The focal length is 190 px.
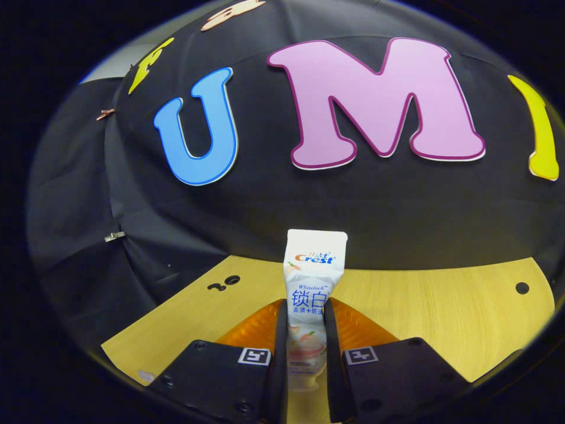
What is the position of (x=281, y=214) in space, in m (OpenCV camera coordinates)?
(-0.004, 0.005, 0.435)

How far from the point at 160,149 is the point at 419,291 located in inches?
32.92

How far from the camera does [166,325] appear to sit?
352 millimetres

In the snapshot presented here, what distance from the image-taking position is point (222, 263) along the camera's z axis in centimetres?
65.5

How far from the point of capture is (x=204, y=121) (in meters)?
0.371

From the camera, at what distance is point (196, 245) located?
2.214ft

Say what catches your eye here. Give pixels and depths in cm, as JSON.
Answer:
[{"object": "white toothpaste tube", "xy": [311, 288], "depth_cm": 11.6}]

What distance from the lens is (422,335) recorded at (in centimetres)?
20.6

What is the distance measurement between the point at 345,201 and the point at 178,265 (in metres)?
0.744

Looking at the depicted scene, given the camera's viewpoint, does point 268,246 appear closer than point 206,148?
No

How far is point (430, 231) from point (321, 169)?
28.0cm

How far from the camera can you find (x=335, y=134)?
0.943 feet

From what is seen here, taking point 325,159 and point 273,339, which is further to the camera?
point 325,159

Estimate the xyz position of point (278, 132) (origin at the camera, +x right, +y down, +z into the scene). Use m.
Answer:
(-0.012, -0.168, 0.327)

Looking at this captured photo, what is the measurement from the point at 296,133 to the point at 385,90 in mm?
185

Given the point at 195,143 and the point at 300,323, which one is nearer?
the point at 300,323

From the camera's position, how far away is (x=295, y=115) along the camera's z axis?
297 millimetres

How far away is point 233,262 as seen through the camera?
65.9 cm
